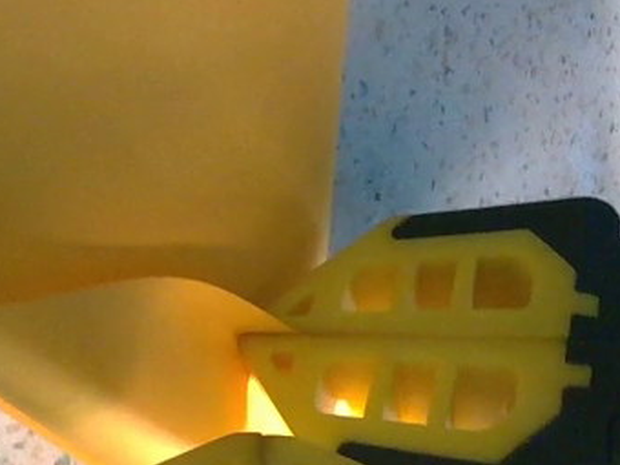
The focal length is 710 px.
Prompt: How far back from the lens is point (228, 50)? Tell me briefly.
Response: It's 5.0 inches away.

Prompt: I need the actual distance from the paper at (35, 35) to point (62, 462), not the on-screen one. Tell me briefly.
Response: Estimated: 2.8 inches.

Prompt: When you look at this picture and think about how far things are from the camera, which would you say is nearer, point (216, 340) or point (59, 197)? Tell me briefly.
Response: It looks like point (59, 197) is nearer.

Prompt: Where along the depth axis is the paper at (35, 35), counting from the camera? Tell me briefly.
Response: Roughly 4.0 inches.

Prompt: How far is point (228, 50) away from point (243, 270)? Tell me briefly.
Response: It comes to 1.7 inches.

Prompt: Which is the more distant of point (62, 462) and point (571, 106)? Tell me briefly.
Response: Point (571, 106) is deeper.

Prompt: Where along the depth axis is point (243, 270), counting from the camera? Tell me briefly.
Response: 5.5 inches from the camera.

